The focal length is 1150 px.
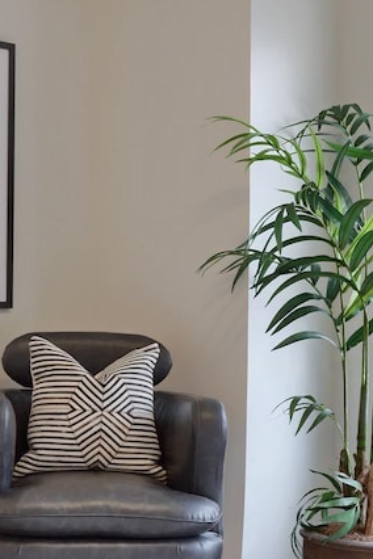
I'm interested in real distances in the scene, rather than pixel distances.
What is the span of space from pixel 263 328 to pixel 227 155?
1.93ft

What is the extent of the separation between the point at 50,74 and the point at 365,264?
1451 millimetres

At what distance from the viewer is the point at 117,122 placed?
4296mm

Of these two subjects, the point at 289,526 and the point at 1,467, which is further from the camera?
the point at 289,526

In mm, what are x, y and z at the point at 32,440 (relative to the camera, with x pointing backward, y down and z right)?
(-3541, 498, -478)

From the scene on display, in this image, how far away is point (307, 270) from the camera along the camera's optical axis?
3.60m

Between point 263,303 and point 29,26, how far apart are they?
4.36 ft

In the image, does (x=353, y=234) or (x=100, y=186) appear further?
(x=100, y=186)

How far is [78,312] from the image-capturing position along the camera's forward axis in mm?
4329

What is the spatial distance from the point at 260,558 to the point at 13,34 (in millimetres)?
2020

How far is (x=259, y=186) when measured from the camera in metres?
3.86

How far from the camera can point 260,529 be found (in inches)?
152

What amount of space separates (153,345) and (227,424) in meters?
0.37

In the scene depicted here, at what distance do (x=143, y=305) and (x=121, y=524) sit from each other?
114 centimetres

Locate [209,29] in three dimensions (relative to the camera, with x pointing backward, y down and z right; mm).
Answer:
(-3966, -849, 76)

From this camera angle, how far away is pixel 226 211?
390cm

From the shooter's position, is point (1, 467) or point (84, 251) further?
point (84, 251)

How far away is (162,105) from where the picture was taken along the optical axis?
13.6 feet

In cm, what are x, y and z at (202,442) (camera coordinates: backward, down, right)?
(-342, 49, 5)

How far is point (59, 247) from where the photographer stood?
14.0ft

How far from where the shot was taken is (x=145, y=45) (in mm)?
4198
